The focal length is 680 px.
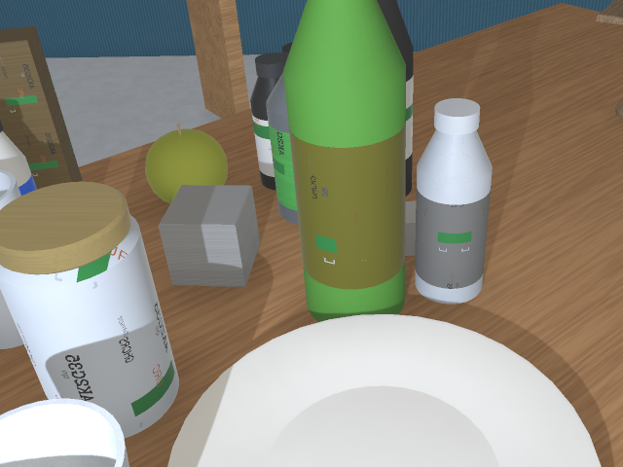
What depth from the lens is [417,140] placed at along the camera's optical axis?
0.736 m

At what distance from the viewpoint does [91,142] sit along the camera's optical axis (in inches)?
102.16

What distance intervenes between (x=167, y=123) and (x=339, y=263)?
2.352 meters

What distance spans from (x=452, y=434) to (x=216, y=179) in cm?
32.8

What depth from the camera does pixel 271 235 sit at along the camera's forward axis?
605 mm

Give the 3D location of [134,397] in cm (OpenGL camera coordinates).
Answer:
(-10.5, -9.8, -41.2)

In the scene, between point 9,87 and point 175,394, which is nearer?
point 175,394

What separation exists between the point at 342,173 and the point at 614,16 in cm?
42.6

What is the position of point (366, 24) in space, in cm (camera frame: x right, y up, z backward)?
(3.1, 11.9, -38.5)

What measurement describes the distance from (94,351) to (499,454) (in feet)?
0.781

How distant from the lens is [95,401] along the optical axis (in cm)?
40.2

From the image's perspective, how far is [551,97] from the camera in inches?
31.67

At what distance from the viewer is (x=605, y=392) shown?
0.428 metres

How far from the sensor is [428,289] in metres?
0.512

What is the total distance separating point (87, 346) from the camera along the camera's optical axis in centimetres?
37.9

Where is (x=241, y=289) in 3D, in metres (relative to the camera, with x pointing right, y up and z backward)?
(-0.055, -0.045, -0.545)

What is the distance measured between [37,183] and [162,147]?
0.114 meters

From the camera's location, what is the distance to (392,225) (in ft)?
1.489

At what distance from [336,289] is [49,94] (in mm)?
308
